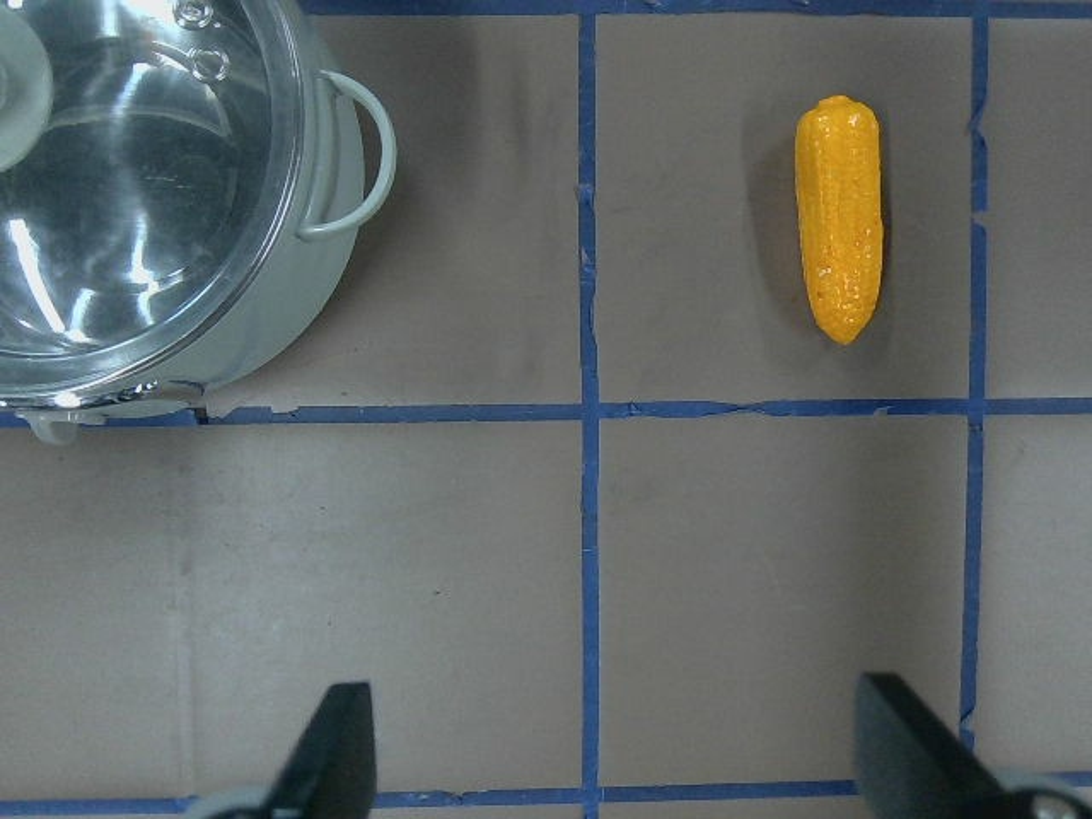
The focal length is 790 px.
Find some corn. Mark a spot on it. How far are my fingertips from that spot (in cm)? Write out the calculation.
Where the fingertips would meet: pixel (609, 700), depth ≈ 16.0 cm
Corn: pixel (840, 128), depth ≈ 43.1 cm
Forward = object depth − fingertip depth = 43.1 − 16.0 = 27.1 cm
Right of the fingertips ≈ 14.4 cm
Down from the fingertips ≈ -21.1 cm
Straight-line distance = √(forward² + right² + down²) = √(27.1² + 14.4² + (-21.1)²) = 37.2 cm
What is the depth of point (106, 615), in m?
0.474
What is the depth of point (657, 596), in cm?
48.4
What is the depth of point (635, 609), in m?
0.484
